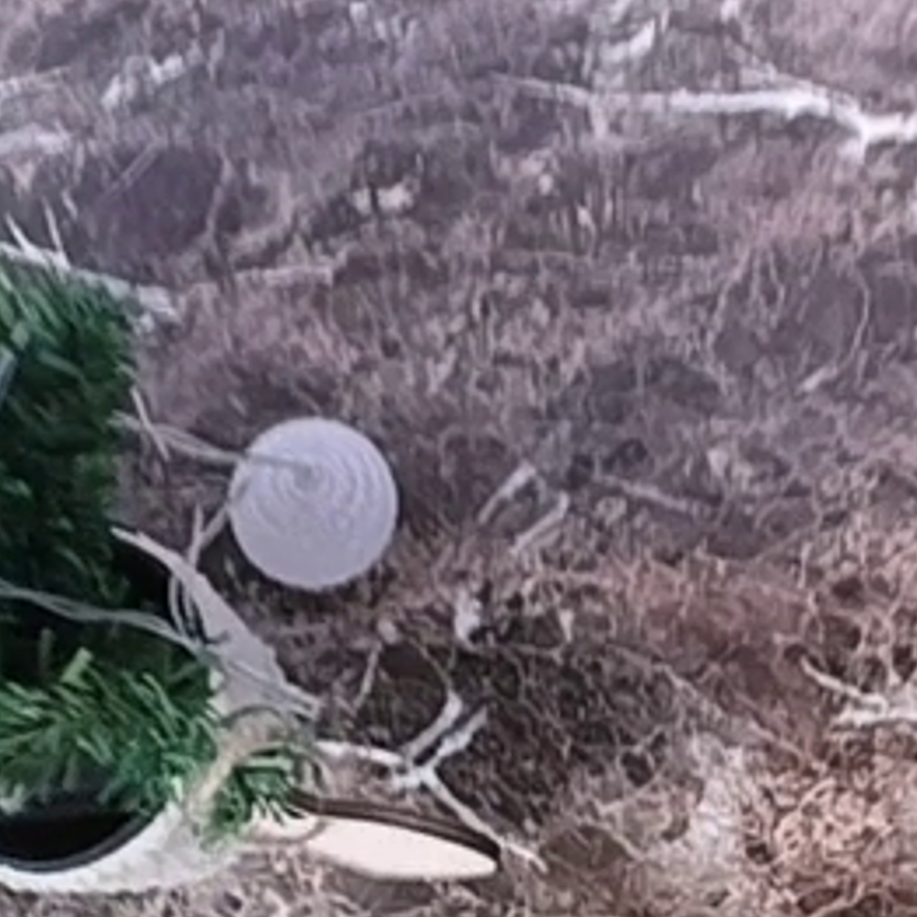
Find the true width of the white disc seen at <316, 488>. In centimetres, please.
4.9 centimetres or so.

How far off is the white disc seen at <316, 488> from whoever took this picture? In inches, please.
It's about 13.3 inches away.

